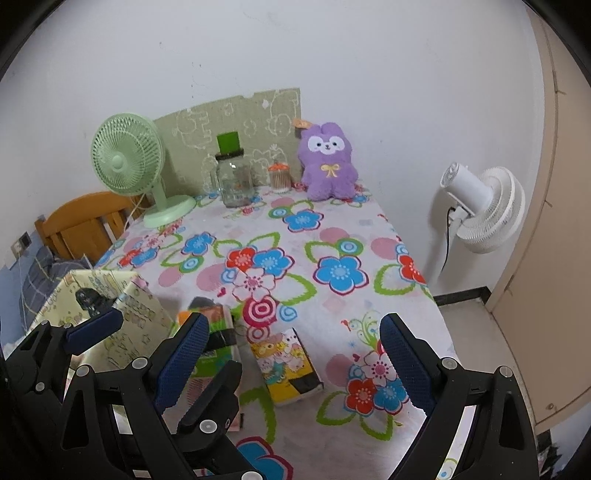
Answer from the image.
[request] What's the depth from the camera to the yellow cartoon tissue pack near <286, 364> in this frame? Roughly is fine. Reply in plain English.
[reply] The yellow cartoon tissue pack near <286, 364> sits about 20 cm away.
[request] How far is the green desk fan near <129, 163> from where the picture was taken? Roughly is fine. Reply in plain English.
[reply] I'd estimate 39 cm.
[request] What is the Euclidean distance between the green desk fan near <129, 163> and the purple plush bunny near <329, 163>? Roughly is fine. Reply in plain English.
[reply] ~47 cm
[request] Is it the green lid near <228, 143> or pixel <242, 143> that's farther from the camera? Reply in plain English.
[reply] pixel <242, 143>
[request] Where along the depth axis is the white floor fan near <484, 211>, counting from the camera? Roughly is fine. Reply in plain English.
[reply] About 47 cm.
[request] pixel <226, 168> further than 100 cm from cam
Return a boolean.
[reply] False
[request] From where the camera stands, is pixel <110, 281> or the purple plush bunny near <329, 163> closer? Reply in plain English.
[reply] Pixel <110, 281> is nearer the lens.
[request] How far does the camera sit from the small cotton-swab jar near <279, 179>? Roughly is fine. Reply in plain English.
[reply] Roughly 58 cm from the viewpoint.
